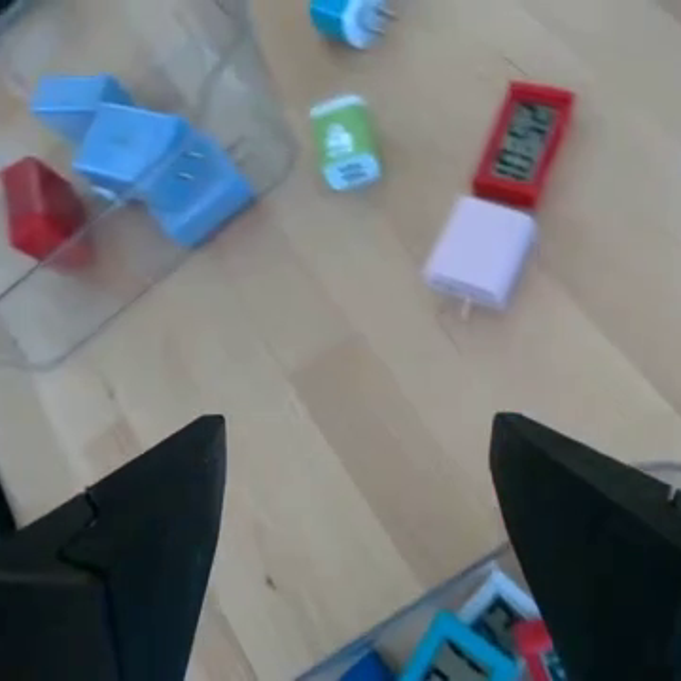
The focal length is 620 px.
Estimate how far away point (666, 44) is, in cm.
32.3
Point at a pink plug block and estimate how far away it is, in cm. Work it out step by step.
Pixel: (471, 271)
Edges: (461, 297), (499, 206)
Apparent size = √((499 − 461)² + (297 − 206)²) = 99 px
Actual size ≈ 4.8 cm
Depth = focal length × actual size / apparent size = 620 × 4.8 / 99 = 30.1 cm
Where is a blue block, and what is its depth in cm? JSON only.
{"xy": [69, 95], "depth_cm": 38.4}
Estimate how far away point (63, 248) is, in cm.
30.5
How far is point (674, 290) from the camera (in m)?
0.290
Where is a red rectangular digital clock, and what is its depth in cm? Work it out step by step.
Pixel: (534, 114)
Edges: (493, 132), (553, 155)
Apparent size = √((553 − 493)² + (155 − 132)²) = 64 px
Actual size ≈ 3.3 cm
Depth = focal length × actual size / apparent size = 620 × 3.3 / 64 = 32.0 cm
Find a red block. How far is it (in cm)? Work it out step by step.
Pixel: (48, 214)
Edges: (8, 223), (82, 206)
Apparent size = √((82 − 8)² + (223 − 206)²) = 76 px
Actual size ≈ 4.6 cm
Depth = focal length × actual size / apparent size = 620 × 4.6 / 76 = 37.5 cm
